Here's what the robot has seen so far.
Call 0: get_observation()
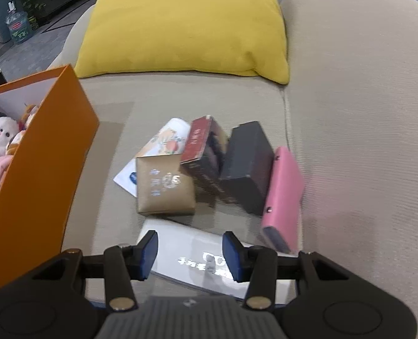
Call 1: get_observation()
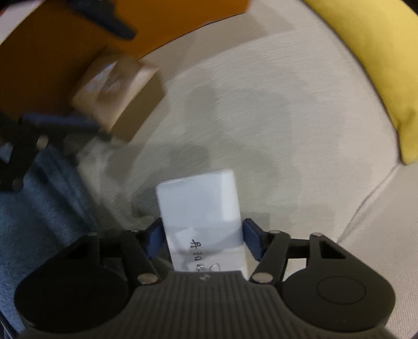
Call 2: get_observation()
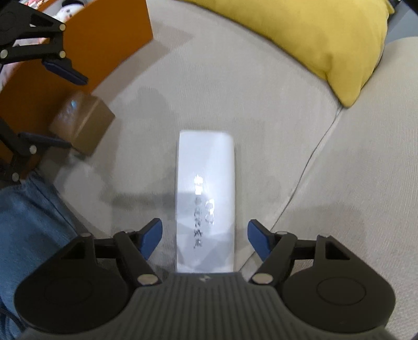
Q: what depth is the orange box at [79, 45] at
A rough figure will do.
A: roughly 5 in
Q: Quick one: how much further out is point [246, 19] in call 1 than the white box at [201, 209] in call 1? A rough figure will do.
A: roughly 2 in
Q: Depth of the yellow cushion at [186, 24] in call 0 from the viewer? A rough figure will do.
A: roughly 14 in
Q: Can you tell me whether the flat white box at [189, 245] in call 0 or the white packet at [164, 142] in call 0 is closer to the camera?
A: the flat white box
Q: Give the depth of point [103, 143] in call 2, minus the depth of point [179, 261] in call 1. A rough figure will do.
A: 3 in
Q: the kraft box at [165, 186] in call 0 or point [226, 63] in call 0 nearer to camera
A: the kraft box at [165, 186] in call 0
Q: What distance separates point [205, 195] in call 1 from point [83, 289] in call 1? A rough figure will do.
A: roughly 3 in
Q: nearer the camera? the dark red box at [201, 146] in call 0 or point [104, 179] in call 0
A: the dark red box at [201, 146] in call 0
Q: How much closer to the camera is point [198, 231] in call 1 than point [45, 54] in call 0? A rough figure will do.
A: 51 in
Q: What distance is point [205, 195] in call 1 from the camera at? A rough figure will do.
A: roughly 5 in
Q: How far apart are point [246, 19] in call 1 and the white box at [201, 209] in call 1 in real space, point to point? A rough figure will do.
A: roughly 9 in
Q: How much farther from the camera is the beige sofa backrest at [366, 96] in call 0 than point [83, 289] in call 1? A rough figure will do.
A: 7 in
